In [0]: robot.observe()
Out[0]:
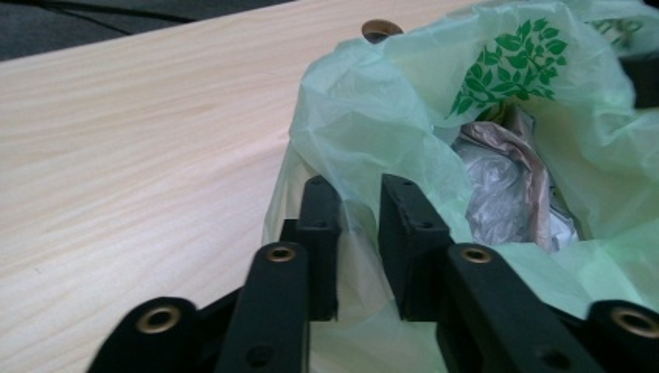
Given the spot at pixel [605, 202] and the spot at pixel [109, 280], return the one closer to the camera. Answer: The spot at pixel [605, 202]
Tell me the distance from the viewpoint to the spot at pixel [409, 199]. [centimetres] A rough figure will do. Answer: About 9 cm
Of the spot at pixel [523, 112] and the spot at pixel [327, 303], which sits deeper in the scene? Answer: The spot at pixel [523, 112]
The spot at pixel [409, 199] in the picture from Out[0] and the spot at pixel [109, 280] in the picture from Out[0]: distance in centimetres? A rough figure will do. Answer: About 22 cm
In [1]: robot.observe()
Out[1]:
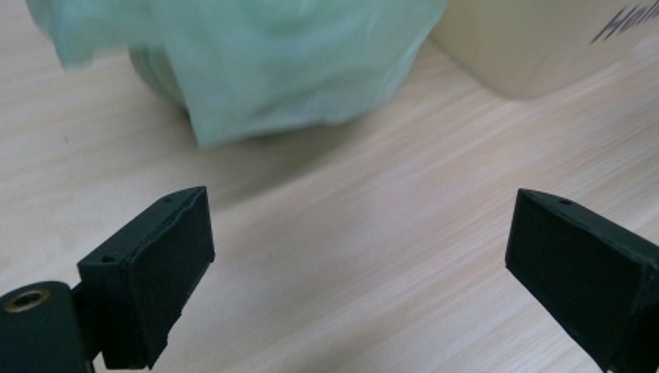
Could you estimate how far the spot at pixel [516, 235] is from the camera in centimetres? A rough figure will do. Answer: About 9 cm
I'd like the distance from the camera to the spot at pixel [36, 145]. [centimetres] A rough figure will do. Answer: About 19 cm
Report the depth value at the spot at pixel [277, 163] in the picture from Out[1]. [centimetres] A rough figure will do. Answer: About 19 cm
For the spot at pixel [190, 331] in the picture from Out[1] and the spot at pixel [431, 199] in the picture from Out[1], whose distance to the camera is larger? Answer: The spot at pixel [431, 199] in the picture from Out[1]
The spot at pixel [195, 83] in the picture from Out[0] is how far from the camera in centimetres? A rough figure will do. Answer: About 31 cm
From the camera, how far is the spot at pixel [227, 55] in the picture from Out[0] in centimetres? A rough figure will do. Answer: About 33 cm
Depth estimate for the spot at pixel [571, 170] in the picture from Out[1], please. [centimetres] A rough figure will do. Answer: About 19 cm
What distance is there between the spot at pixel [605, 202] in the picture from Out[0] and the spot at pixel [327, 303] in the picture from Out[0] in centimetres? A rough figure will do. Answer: About 18 cm
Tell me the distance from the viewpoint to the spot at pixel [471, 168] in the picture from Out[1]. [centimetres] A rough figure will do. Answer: About 19 cm
